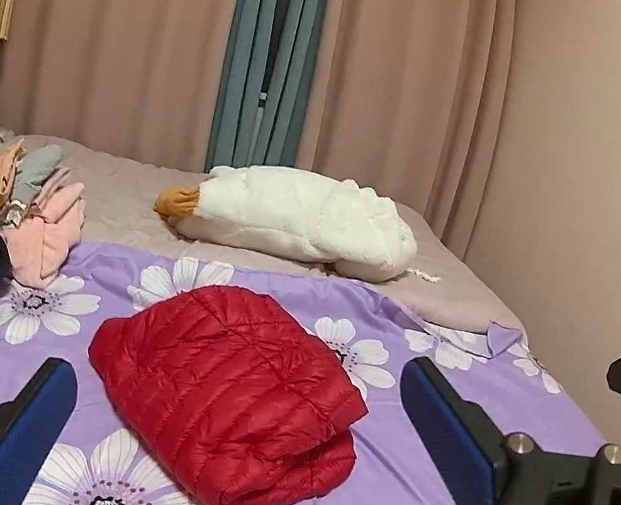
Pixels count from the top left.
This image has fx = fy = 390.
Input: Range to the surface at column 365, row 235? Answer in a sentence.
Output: In camera coordinates, the surface at column 365, row 235 has a depth of 89.6 centimetres.
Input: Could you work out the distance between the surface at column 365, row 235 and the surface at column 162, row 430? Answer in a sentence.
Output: The direct distance between the surface at column 365, row 235 and the surface at column 162, row 430 works out to 63.9 centimetres.
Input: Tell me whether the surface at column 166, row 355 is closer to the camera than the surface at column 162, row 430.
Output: No.
